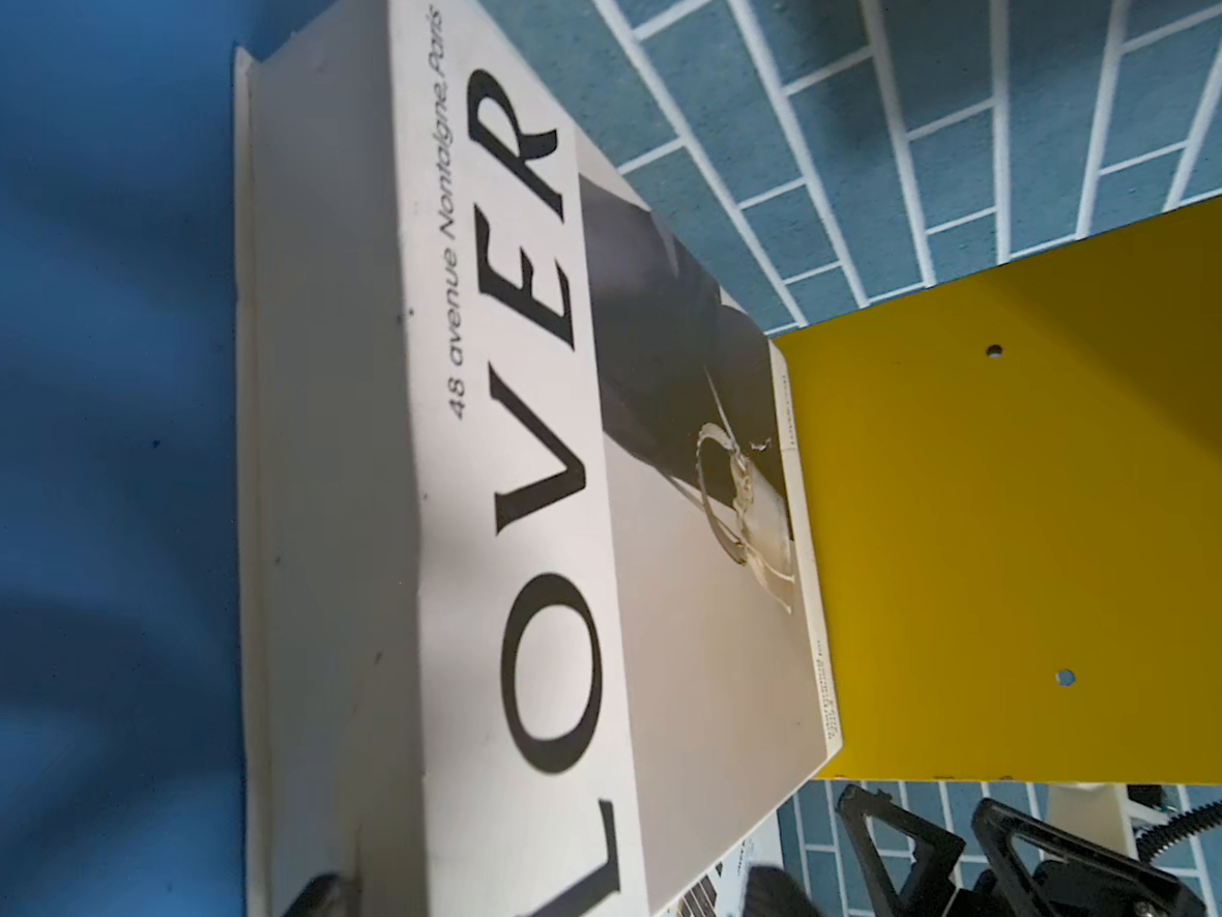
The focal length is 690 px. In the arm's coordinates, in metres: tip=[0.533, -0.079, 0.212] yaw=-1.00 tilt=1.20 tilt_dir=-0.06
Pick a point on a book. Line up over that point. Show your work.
Book: at (541, 680)
Spot straight below the gripper: (479, 897)
Gap right in the image ~ 0.014 m
Gap up in the image ~ 0.029 m
Image right, in the arm's axes = (cos(yaw), sin(yaw)) = (cos(-1.00), sin(-1.00)) = (0.540, -0.841)
Image up, in the arm's axes = (-sin(yaw), cos(yaw)) = (0.841, 0.540)
Move = gap right * image right + gap up * image up = 0.014 * (0.540, -0.841) + 0.029 * (0.841, 0.540) = (0.032, 0.004) m
Target = tip + move = (0.533, -0.079) + (0.032, 0.004) = (0.565, -0.075) m
Distance to move = sqrt(0.032**2 + 0.004**2) = 0.032 m
Lined up before the move (within 0.02 m)? 0.032 >= 0.02, so no
